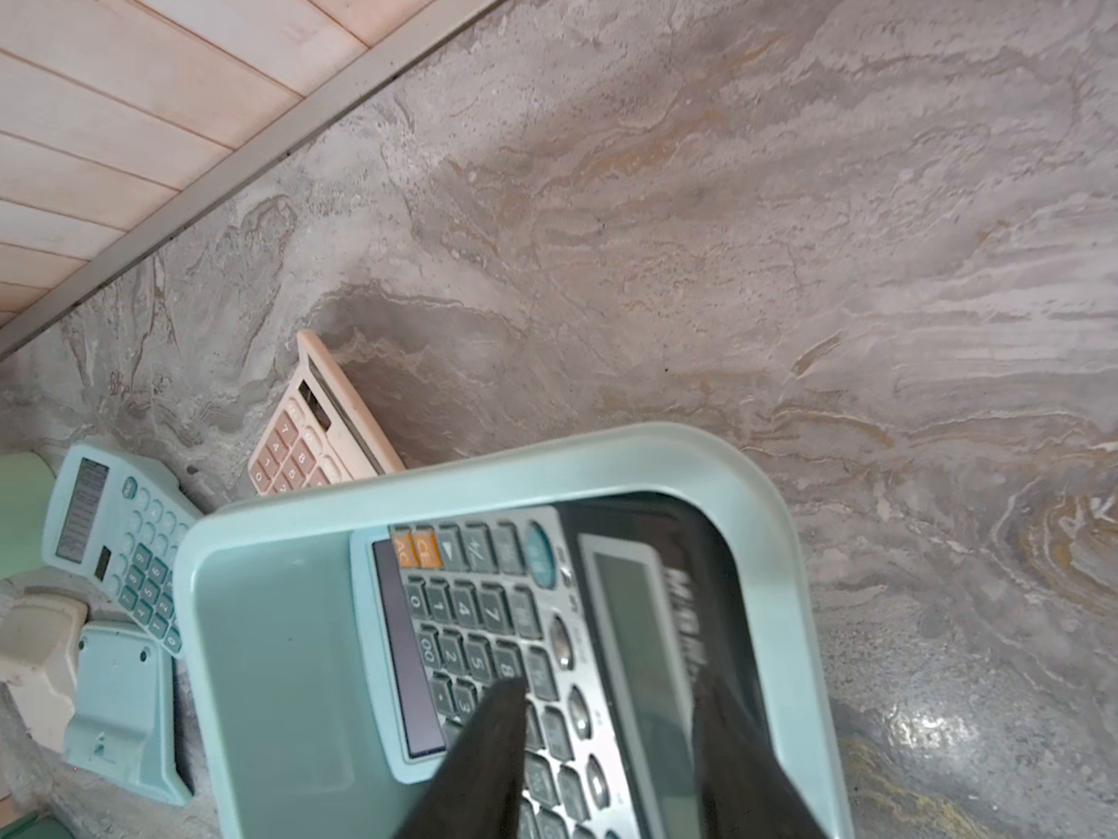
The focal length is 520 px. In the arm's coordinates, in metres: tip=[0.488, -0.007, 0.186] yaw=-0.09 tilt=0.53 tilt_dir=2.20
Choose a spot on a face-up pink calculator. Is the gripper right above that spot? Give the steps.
Face-up pink calculator: pixel (326, 443)
Spot straight below the gripper: (744, 495)
Offset right in the picture ≈ -0.256 m
Offset up in the picture ≈ 0.012 m
Picture right, in the arm's axes = (cos(yaw), sin(yaw)) = (cos(-0.09), sin(-0.09)) = (0.996, -0.090)
Picture up, in the arm's axes = (-sin(yaw), cos(yaw)) = (0.090, 0.996)
Move = offset right × picture right + offset up × picture up = -0.256 × (0.996, -0.090) + 0.012 × (0.090, 0.996) = (-0.254, 0.035) m
Goal = tip + move = (0.488, -0.007) + (-0.254, 0.035) = (0.234, 0.028) m
Length of the move = √((-0.254)² + 0.035²) = 0.256 m
Lined up (within 0.02 m)? 0.256 ≥ 0.02, so no
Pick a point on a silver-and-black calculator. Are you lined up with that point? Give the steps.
Silver-and-black calculator: pixel (454, 633)
Spot straight below the gripper: (744, 495)
Offset right in the picture ≈ -0.102 m
Offset up in the picture ≈ -0.042 m
Picture right, in the arm's axes = (cos(yaw), sin(yaw)) = (cos(-0.09), sin(-0.09)) = (0.996, -0.090)
Picture up, in the arm's axes = (-sin(yaw), cos(yaw)) = (0.090, 0.996)
Move = offset right × picture right + offset up × picture up = -0.102 × (0.996, -0.090) + (-0.042) × (0.090, 0.996) = (-0.105, -0.033) m
Goal = tip + move = (0.488, -0.007) + (-0.105, -0.033) = (0.383, -0.040) m
Length of the move = √((-0.105)² + (-0.033)²) = 0.110 m
Lined up (within 0.02 m)? 0.110 ≥ 0.02, so no
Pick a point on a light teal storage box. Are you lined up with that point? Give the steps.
Light teal storage box: pixel (310, 800)
Spot straight below the gripper: (744, 495)
Offset right in the picture ≈ -0.154 m
Offset up in the picture ≈ -0.107 m
Picture right, in the arm's axes = (cos(yaw), sin(yaw)) = (cos(-0.09), sin(-0.09)) = (0.996, -0.090)
Picture up, in the arm's axes = (-sin(yaw), cos(yaw)) = (0.090, 0.996)
Move = offset right × picture right + offset up × picture up = -0.154 × (0.996, -0.090) + (-0.107) × (0.090, 0.996) = (-0.163, -0.093) m
Goal = tip + move = (0.488, -0.007) + (-0.163, -0.093) = (0.325, -0.100) m
Length of the move = √((-0.163)² + (-0.093)²) = 0.188 m
Lined up (within 0.02 m)? 0.188 ≥ 0.02, so no
